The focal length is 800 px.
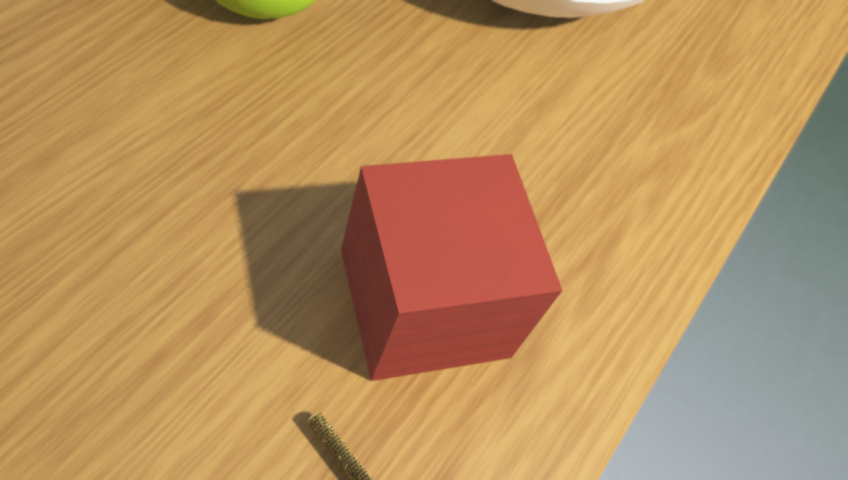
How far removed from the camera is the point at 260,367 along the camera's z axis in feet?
0.89

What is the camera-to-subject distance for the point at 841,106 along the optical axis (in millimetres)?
1420

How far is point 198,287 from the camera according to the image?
0.920 feet

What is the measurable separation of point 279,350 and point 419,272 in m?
0.07

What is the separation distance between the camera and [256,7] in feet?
1.07

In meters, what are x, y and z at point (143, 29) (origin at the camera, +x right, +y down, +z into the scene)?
(-0.118, -0.088, 0.336)

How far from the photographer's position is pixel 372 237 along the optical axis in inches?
9.93

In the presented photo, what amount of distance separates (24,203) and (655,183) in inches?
9.93

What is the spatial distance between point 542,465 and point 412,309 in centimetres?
8.2

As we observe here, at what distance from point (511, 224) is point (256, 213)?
101 millimetres

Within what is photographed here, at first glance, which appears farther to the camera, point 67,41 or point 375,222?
point 67,41

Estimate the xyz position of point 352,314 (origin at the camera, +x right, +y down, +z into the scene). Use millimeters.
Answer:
(-26, 27, 287)

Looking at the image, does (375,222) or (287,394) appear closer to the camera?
(375,222)

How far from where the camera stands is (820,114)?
1.40 meters

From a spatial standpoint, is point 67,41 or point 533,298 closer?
point 533,298

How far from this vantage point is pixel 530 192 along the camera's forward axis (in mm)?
334

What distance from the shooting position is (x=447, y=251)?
24.6cm
